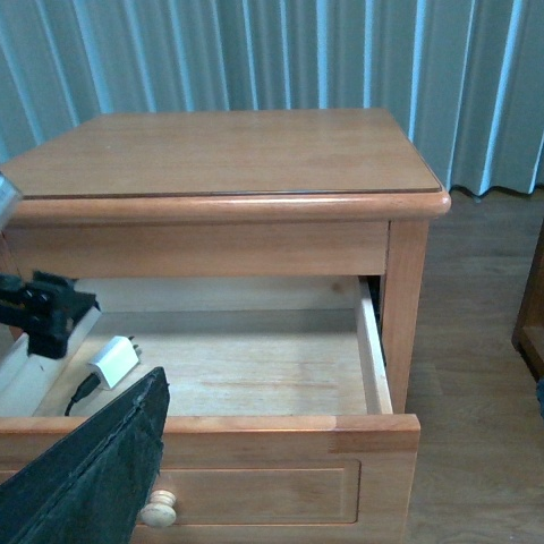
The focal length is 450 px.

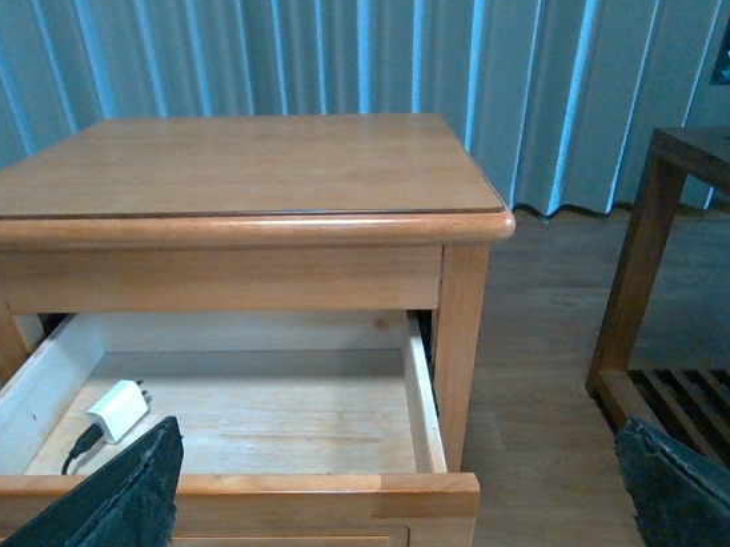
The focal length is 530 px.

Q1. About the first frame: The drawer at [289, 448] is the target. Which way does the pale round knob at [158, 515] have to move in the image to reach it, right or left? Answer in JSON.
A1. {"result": "right"}

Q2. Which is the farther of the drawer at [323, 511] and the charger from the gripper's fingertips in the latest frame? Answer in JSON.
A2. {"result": "charger"}

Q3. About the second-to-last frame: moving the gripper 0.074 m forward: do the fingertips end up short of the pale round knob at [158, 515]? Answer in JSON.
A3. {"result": true}

